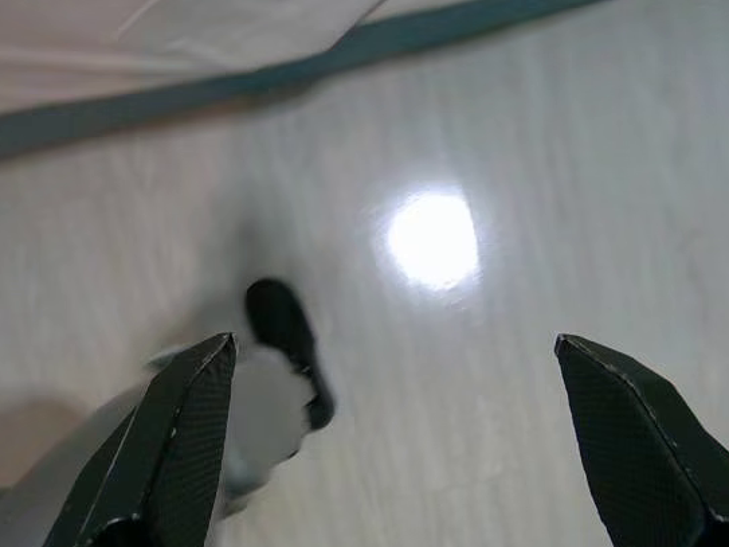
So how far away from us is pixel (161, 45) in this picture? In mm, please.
About 362 millimetres
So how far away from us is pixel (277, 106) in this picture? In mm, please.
About 635 millimetres
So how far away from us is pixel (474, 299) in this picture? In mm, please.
About 658 millimetres
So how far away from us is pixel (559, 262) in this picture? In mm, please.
About 655 millimetres
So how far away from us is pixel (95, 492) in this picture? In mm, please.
About 68 millimetres
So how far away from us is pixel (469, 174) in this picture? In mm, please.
About 644 millimetres
